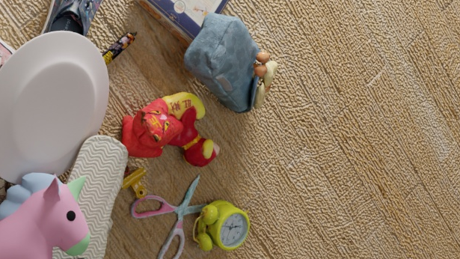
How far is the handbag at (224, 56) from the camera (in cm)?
114.4
